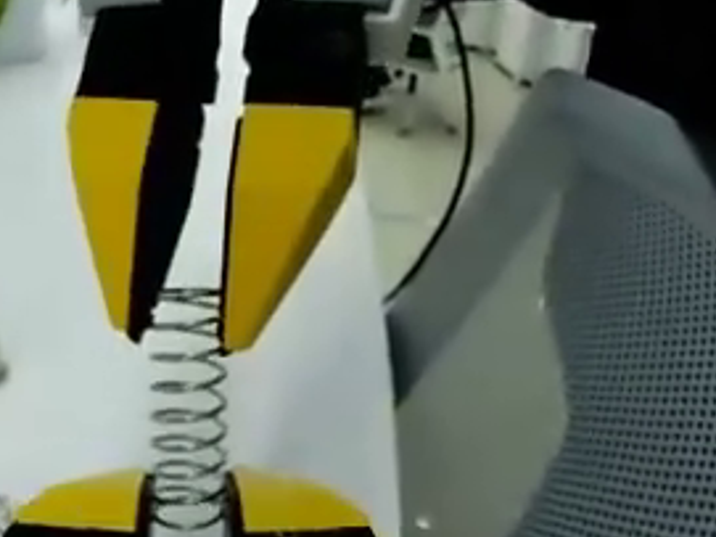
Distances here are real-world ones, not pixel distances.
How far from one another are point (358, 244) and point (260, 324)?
0.283 meters

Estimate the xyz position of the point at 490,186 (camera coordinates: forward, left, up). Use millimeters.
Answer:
(290, -71, 41)

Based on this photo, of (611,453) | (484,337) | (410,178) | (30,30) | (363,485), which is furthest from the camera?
(410,178)

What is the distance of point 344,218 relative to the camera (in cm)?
41.6

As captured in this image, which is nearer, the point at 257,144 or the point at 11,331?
the point at 257,144

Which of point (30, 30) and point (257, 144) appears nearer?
point (257, 144)

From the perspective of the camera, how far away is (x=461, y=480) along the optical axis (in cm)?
24.0

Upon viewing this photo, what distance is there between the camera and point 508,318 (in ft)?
0.865

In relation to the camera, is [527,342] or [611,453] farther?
[527,342]

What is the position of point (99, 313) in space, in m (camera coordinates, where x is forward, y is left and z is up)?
(0.277, 0.137, -0.026)

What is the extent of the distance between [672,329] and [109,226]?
18.8cm

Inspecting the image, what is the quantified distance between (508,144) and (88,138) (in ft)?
0.751

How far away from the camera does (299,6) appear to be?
10.3 cm

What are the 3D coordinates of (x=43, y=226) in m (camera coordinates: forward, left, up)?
(0.335, 0.211, 0.026)

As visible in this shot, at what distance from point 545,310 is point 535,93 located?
11.0 centimetres

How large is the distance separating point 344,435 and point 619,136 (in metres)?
0.176

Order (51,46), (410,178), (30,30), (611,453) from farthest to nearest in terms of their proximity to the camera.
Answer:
1. (410,178)
2. (51,46)
3. (30,30)
4. (611,453)

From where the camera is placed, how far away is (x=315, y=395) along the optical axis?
261 mm

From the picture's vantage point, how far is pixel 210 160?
0.466 m

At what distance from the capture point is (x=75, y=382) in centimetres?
23.3

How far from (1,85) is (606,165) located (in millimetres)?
707

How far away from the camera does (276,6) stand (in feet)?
0.337

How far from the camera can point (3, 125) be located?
48.0 cm
